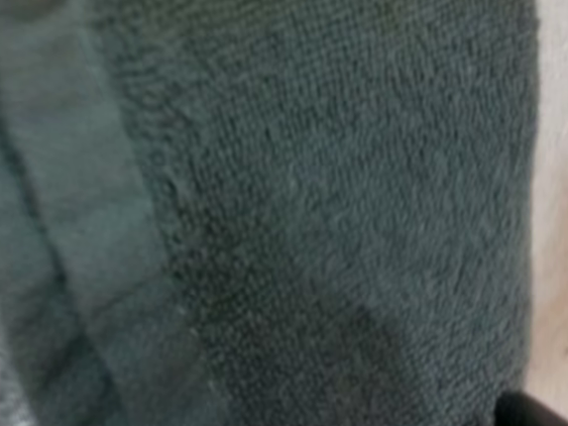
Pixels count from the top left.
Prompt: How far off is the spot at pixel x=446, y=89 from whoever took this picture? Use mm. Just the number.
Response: 243

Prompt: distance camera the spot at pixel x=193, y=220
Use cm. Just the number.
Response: 10

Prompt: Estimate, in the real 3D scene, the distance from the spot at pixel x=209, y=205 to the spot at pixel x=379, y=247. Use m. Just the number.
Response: 0.12

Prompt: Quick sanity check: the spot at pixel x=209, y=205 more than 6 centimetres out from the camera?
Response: Yes

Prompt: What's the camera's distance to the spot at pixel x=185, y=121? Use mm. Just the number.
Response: 99

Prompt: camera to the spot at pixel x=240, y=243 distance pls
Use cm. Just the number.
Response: 12

